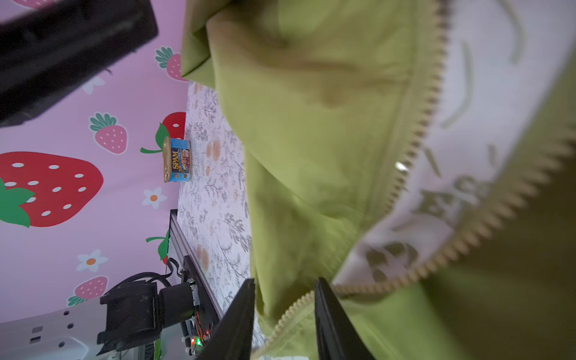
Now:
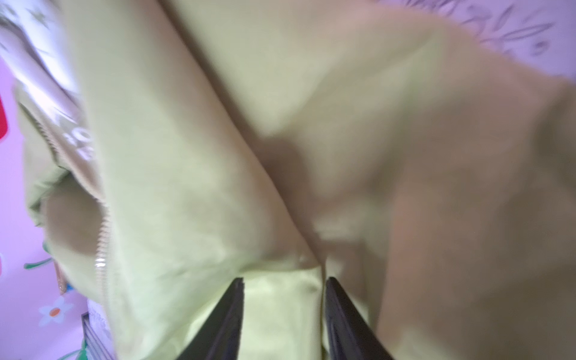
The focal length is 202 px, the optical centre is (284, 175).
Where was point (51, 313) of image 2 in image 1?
[149, 196]
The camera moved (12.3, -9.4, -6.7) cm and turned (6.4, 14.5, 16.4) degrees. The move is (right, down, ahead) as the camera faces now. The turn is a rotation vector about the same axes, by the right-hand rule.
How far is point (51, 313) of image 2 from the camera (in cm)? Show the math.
In image 1: (149, 196)
Lens distortion: small, but non-square pixels can throw off triangulation
Depth ≈ 52.8 cm
